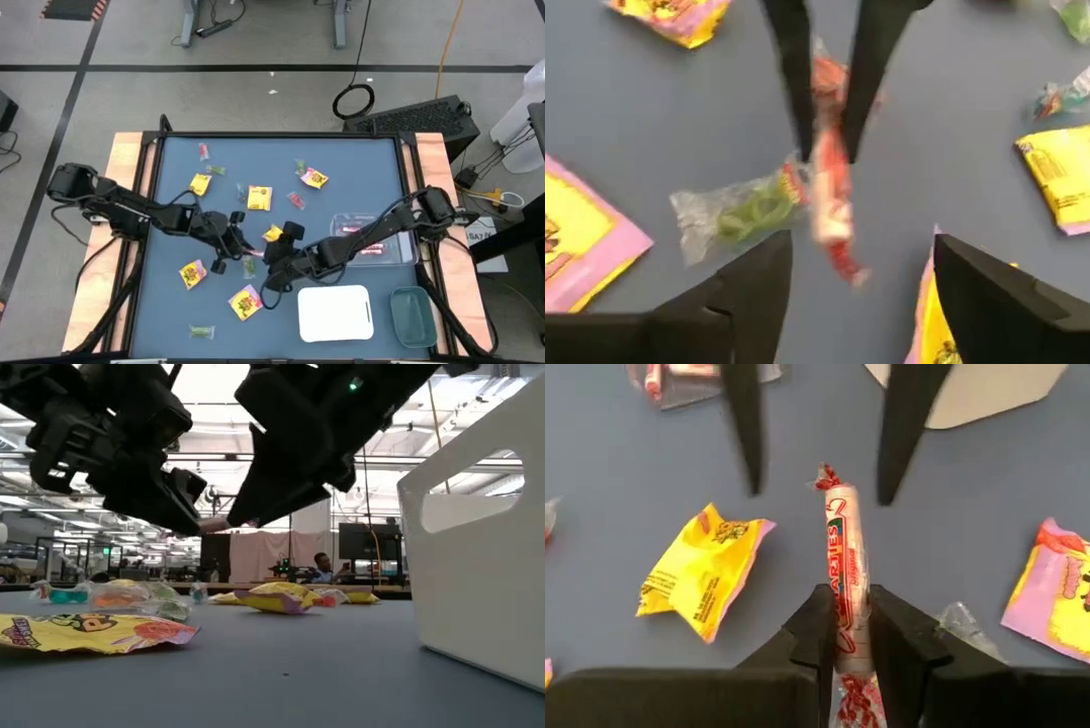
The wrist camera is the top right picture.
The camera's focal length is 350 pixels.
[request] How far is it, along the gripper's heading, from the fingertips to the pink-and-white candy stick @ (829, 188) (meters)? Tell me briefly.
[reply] The approach-axis offset between the TCP and the pink-and-white candy stick @ (829, 188) is 0.006 m.
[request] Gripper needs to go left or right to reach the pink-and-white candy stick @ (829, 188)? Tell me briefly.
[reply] For alignment with the pink-and-white candy stick @ (829, 188), the direction of travel is left.
